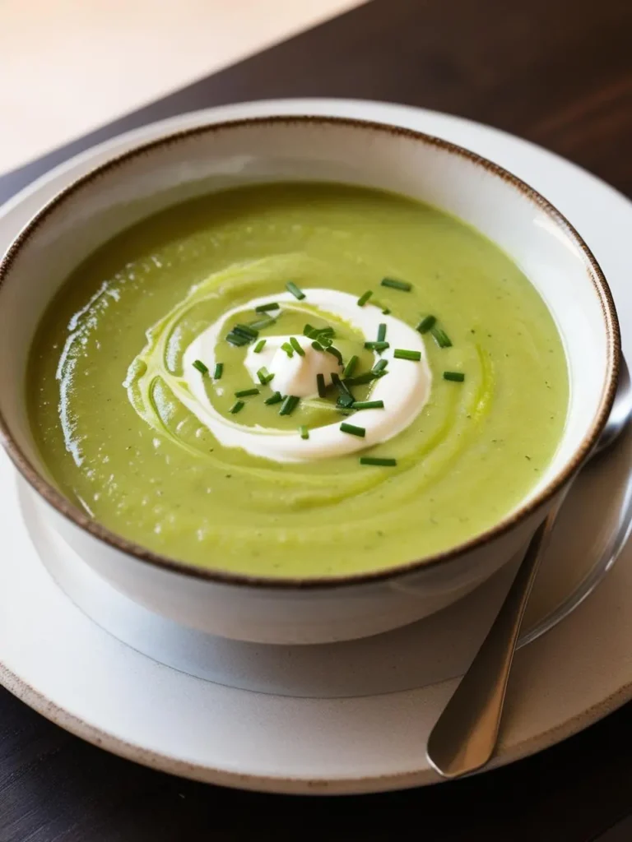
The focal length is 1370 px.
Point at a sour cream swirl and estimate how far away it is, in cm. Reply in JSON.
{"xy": [304, 381], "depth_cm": 38.4}
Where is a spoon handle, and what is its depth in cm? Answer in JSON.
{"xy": [487, 677], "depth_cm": 32.4}
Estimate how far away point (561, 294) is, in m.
0.40
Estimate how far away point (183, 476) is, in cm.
36.2
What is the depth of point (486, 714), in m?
0.32
